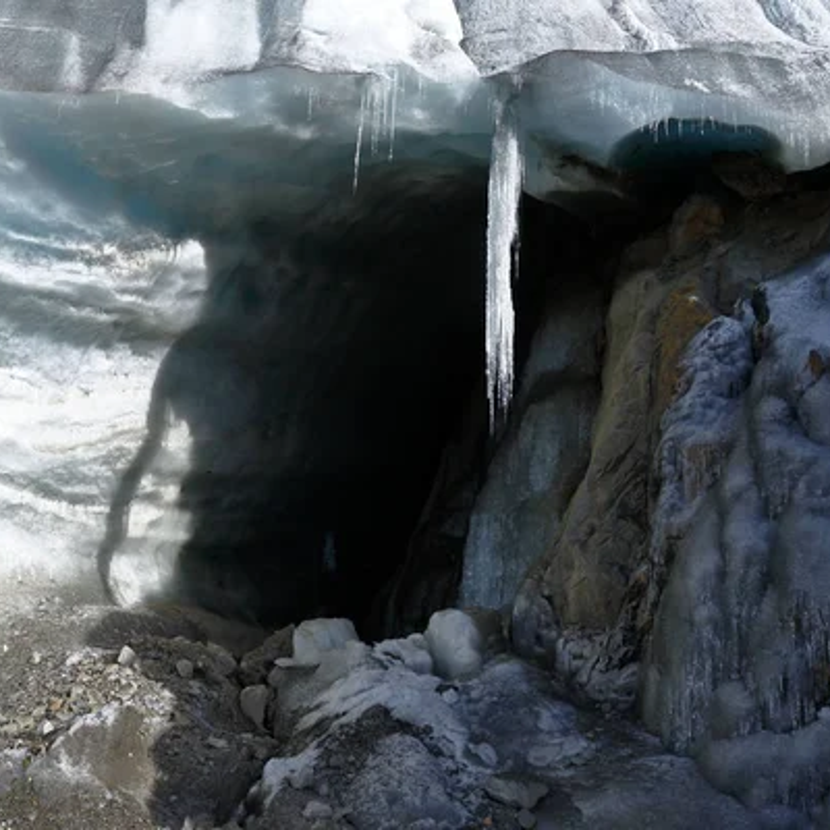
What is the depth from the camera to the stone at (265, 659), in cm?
617.8
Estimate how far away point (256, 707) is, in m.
5.64
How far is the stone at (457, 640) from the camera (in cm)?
560.2
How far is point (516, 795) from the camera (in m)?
4.40
